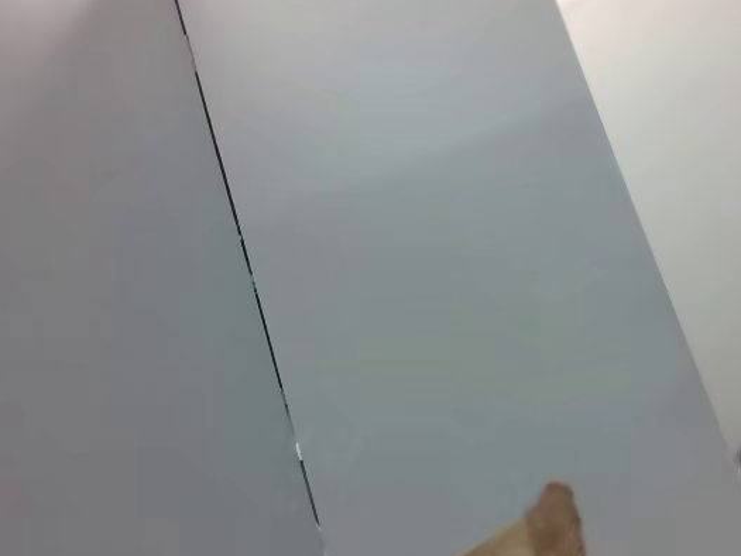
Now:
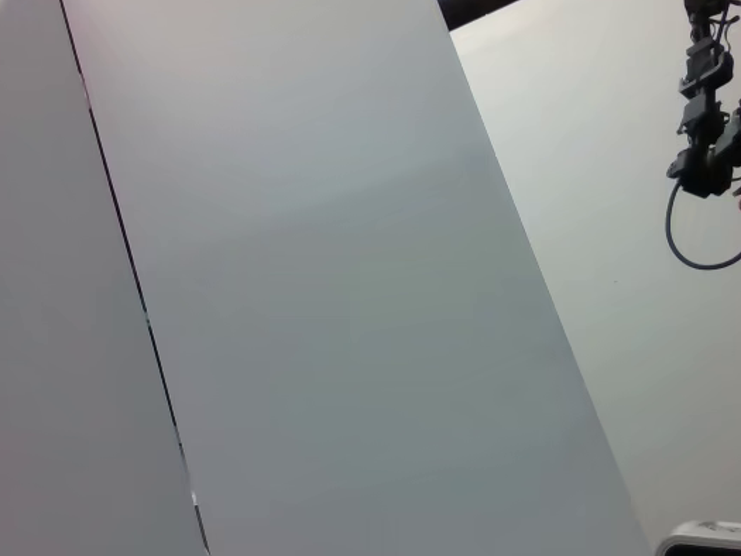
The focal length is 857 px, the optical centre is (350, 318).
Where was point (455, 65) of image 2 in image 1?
[555, 16]
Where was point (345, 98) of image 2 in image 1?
[443, 53]
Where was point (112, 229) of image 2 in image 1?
[217, 187]
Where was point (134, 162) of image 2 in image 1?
[238, 122]
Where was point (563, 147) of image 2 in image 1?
[668, 95]
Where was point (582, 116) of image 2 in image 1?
[688, 62]
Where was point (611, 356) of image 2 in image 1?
[714, 313]
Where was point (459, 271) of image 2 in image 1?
[557, 226]
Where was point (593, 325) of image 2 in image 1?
[695, 280]
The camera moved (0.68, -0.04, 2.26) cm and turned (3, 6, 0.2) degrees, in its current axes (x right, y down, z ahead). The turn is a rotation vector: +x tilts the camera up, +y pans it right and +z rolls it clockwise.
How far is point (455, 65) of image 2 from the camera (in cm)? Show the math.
In image 1: (555, 16)
Lens distortion: small
Corrected for the turn = (555, 16) rotated by (-3, -6, -0.2) degrees = (459, 70)
Shift in y = 70 - 65 = 5 px, too small to triangulate
Depth by eye ≈ 86.6 cm
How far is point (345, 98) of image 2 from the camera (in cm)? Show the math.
In image 1: (443, 53)
Lens distortion: small
Corrected for the turn = (443, 53) rotated by (-3, -6, -0.2) degrees = (351, 103)
Shift in x = 351 - 345 = 6 px, too small to triangulate
Depth by eye ≈ 89.7 cm
